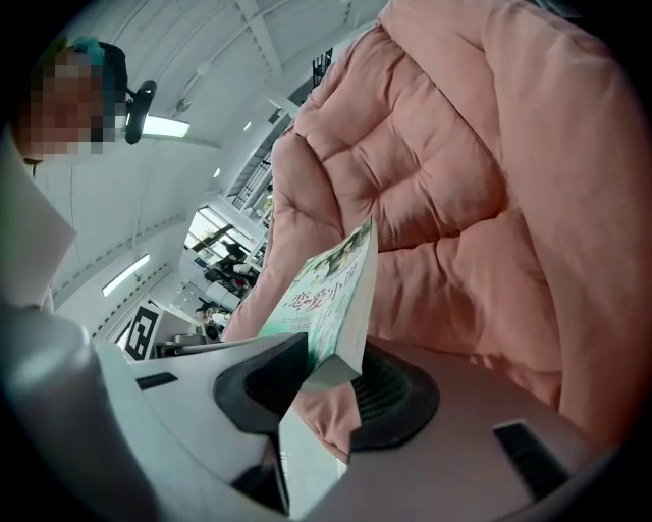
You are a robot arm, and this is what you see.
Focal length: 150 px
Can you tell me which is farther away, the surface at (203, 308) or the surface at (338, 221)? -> the surface at (203, 308)
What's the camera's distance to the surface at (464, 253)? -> approximately 19.8cm
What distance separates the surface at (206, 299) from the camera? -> approximately 359.8cm
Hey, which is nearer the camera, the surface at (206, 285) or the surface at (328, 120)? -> the surface at (328, 120)
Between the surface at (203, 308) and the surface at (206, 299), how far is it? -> approximately 37.4cm
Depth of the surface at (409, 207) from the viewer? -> approximately 27.0cm
